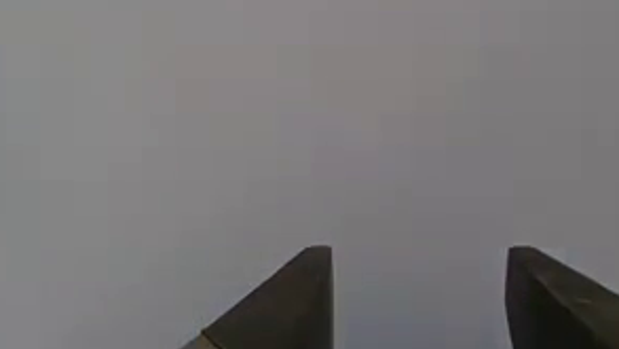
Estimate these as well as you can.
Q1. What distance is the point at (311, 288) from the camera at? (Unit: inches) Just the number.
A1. 3.5

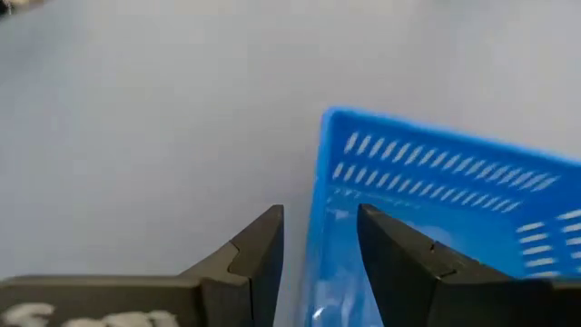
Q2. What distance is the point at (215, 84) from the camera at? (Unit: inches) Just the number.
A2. 9.3

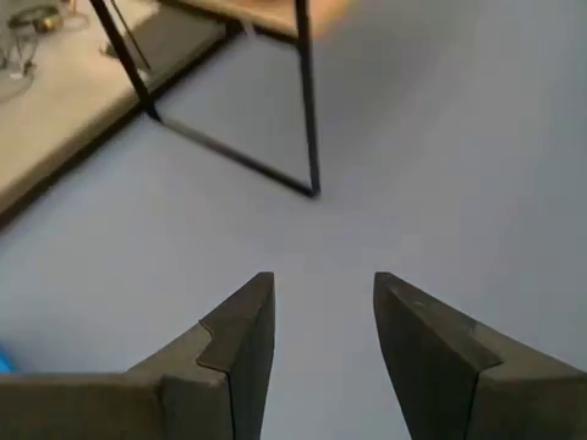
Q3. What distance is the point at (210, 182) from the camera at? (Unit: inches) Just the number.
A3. 14.0

